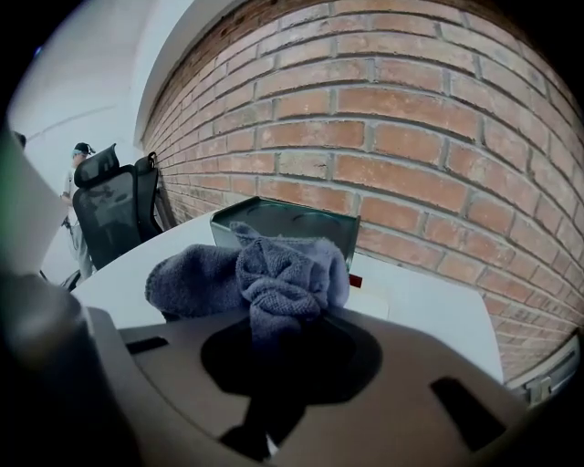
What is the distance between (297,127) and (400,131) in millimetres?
180

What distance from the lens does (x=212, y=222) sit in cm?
22.7

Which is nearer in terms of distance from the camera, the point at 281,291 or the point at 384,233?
the point at 281,291

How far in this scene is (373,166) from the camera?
0.634 feet

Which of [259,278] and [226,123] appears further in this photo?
[226,123]

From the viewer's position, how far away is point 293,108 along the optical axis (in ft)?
0.69

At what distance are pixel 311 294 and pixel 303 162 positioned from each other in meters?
0.25

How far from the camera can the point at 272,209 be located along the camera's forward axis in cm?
28.4

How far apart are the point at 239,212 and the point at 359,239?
24.8cm

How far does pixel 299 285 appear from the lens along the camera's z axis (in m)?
0.08

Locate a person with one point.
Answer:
(70, 187)

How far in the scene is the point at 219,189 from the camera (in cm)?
44.0

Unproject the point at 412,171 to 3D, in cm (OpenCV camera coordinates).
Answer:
(18.2, -9.4, 16.3)

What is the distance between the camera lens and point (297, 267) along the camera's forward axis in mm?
79

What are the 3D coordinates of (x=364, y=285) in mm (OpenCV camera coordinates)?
(117, 90, 209)

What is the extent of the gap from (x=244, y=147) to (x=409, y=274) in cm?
47.3

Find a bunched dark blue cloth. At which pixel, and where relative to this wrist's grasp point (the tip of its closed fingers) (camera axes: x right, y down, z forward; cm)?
(264, 274), offset (-1.3, -2.6, -2.1)

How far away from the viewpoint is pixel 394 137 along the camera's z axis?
156 mm

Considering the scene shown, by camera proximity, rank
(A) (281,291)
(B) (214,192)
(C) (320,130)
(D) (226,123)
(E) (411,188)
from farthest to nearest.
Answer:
(B) (214,192)
(D) (226,123)
(C) (320,130)
(E) (411,188)
(A) (281,291)
